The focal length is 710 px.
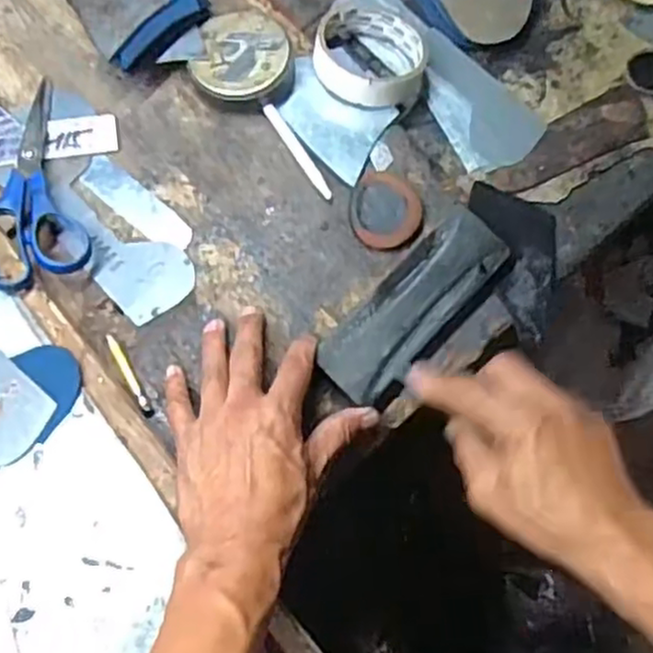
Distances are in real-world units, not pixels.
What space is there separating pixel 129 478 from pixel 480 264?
0.876ft

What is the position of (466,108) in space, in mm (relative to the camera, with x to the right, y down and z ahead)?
(110, -170, 549)

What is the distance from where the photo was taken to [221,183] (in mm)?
512

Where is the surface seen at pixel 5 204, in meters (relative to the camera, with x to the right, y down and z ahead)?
(-0.220, -0.084, 0.481)

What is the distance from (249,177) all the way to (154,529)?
25.1cm

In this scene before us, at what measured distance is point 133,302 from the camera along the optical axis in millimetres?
487

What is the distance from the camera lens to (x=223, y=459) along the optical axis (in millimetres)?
398

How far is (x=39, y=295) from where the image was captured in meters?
0.464

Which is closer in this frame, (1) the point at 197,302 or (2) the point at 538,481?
(2) the point at 538,481

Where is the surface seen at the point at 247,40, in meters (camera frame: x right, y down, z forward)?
(-0.058, -0.210, 0.516)

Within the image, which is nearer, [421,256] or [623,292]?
[421,256]

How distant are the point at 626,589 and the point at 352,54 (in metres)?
0.423

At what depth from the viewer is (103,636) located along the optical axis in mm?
401

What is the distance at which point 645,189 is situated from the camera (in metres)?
0.526

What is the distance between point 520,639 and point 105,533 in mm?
1083

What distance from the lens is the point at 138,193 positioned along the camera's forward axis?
0.511m

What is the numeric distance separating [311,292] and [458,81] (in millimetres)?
213

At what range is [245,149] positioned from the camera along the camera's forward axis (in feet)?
1.706

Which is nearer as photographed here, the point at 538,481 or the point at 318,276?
the point at 538,481

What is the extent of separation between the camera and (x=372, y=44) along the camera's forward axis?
55.9cm

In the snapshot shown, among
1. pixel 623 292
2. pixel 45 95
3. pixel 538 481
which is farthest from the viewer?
pixel 623 292

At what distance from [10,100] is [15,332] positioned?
0.651 ft

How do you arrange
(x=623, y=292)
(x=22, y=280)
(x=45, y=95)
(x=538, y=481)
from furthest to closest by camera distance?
(x=623, y=292) → (x=45, y=95) → (x=22, y=280) → (x=538, y=481)
